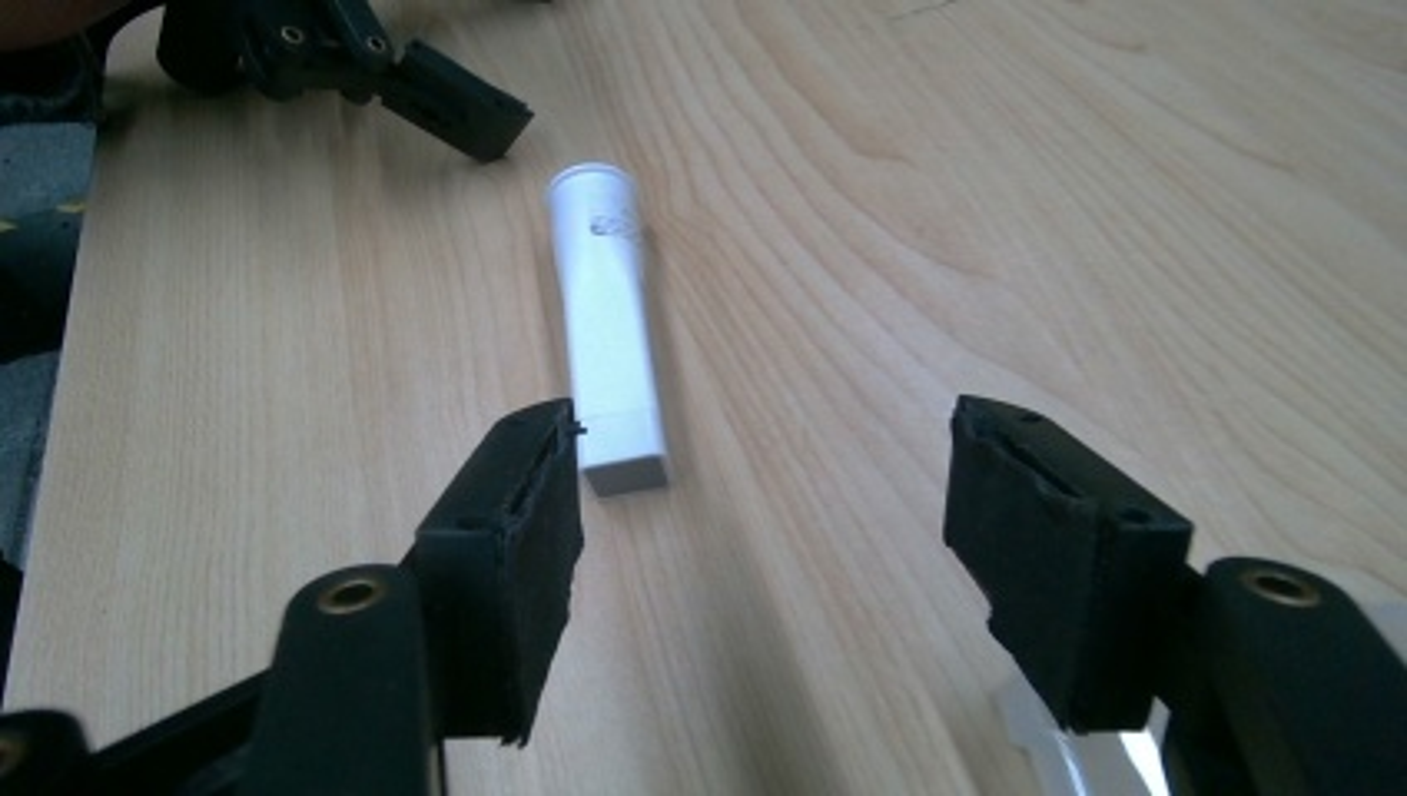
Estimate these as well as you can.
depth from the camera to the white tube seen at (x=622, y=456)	6 inches
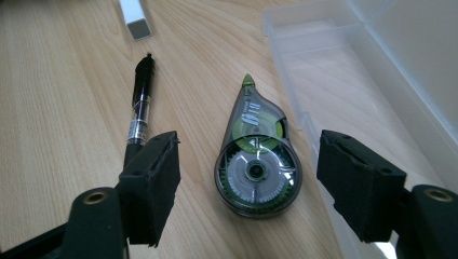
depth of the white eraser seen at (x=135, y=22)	8 inches
